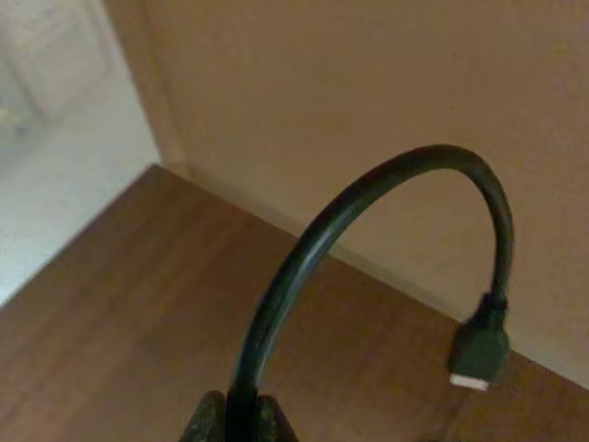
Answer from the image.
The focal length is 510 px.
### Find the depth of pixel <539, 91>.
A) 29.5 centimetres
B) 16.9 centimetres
A

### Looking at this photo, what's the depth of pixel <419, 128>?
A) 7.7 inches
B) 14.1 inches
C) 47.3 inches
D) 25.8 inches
B

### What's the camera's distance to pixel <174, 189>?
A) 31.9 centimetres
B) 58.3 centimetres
B

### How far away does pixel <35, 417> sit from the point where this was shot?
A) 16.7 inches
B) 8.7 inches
A

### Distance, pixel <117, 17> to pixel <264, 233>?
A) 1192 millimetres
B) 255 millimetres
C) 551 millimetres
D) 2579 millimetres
B

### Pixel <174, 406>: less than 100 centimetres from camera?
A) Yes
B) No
A

